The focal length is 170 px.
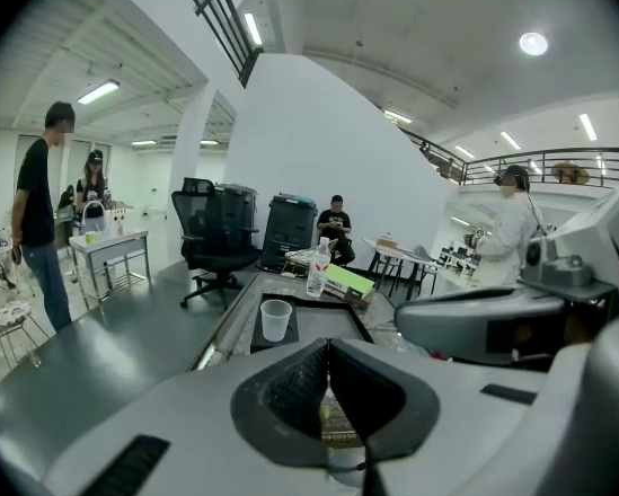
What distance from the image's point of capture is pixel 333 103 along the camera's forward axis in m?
2.614

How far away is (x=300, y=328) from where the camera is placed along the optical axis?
0.484 metres

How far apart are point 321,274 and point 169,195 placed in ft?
8.214

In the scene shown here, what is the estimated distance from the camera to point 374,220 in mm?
3086

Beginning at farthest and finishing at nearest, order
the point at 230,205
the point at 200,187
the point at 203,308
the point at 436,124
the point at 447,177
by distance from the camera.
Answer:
1. the point at 436,124
2. the point at 447,177
3. the point at 230,205
4. the point at 200,187
5. the point at 203,308

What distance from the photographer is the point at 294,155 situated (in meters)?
2.850

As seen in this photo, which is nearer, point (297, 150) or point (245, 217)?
point (245, 217)

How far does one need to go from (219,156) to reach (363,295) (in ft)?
22.070

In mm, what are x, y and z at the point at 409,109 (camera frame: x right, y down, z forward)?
(4340, -6309, 5736)

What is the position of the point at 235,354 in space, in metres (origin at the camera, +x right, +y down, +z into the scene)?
(-0.184, 0.254, 0.353)

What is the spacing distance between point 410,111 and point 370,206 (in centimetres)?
698.5

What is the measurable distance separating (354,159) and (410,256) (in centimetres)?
208.1

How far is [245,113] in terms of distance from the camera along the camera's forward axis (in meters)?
2.701

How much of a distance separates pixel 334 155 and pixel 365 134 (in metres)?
0.739

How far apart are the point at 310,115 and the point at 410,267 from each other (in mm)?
3545

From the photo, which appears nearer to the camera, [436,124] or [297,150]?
[297,150]

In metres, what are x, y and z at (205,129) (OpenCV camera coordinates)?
(-3.003, -3.419, 3.997)

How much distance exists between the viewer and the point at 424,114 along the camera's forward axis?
5519 mm

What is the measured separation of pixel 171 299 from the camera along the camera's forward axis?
1.439 m

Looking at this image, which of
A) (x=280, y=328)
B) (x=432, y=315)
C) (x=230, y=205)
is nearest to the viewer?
(x=432, y=315)

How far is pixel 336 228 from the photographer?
2.742 metres

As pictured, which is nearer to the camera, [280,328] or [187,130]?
[280,328]

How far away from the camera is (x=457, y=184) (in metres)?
4.735
